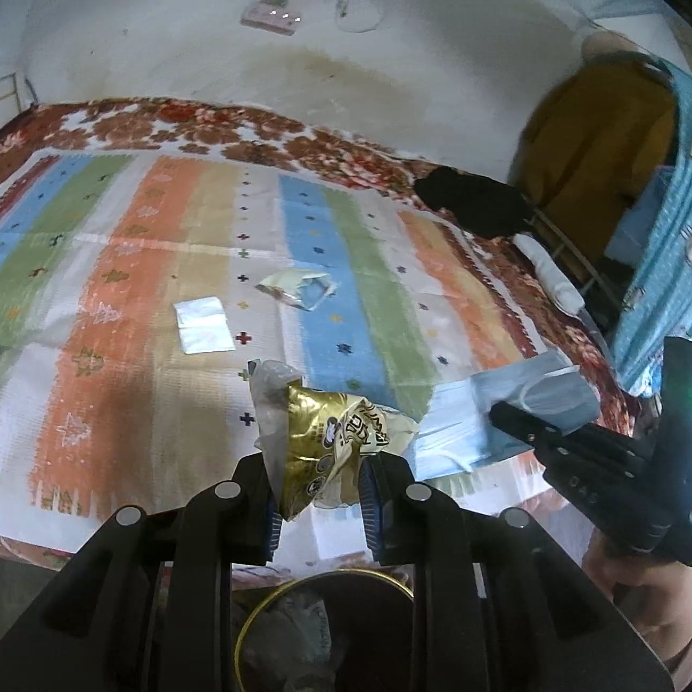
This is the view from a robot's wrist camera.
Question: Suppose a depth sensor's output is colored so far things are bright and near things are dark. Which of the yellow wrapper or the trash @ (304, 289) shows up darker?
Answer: The yellow wrapper

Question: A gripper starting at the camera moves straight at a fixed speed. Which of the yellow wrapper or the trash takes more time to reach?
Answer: The trash

